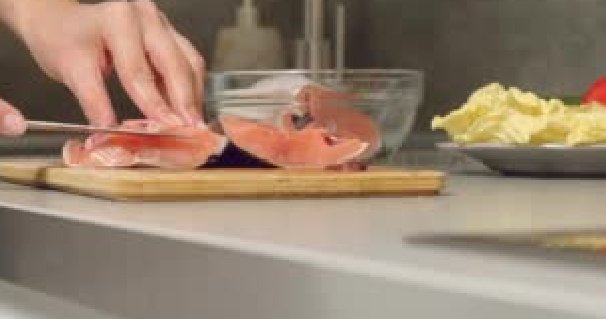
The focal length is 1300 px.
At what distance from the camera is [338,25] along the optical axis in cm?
175

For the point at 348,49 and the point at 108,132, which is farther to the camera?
the point at 348,49

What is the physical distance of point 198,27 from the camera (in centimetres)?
184

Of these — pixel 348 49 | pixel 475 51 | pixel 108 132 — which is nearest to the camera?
pixel 108 132

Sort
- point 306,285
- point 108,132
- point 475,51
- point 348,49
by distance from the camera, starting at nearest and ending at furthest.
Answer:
1. point 306,285
2. point 108,132
3. point 475,51
4. point 348,49

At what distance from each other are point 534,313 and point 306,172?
403mm

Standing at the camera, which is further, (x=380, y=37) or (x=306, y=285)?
(x=380, y=37)

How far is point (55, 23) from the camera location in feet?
3.02

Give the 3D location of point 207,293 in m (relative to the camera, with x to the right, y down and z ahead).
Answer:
(-0.03, 0.05, 0.45)

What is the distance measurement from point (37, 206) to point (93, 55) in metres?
0.28

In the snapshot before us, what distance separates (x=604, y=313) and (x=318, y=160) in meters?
0.46

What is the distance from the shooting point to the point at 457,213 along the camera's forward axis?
621mm

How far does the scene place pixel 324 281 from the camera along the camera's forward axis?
0.39m

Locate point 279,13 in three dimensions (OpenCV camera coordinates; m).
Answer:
(-0.03, -0.22, 1.93)

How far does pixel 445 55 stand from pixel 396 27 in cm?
13

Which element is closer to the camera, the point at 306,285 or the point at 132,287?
the point at 306,285

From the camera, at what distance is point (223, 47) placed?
67.5 inches

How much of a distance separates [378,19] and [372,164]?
0.96m

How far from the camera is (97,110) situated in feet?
2.82

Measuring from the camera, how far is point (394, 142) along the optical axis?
0.95 metres

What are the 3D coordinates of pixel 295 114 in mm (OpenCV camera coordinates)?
(-5, -30, 851)

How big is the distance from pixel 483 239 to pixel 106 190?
0.92ft

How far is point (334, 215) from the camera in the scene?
59 centimetres
